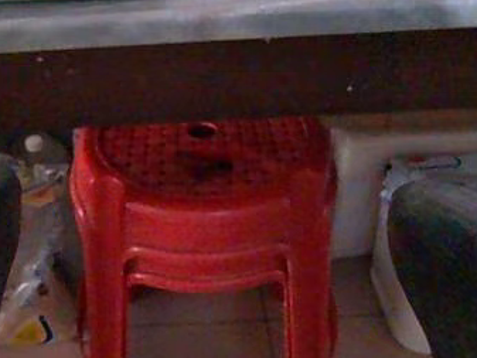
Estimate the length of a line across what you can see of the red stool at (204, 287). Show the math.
Physical size ~ 28.1 cm
Edges: (85, 289), (328, 286)
Size in the image = sqrt((328 - 85)**2 + (289 - 286)**2) = 243 px
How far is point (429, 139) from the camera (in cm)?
92.5
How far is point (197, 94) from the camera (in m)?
0.39
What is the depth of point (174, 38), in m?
0.32
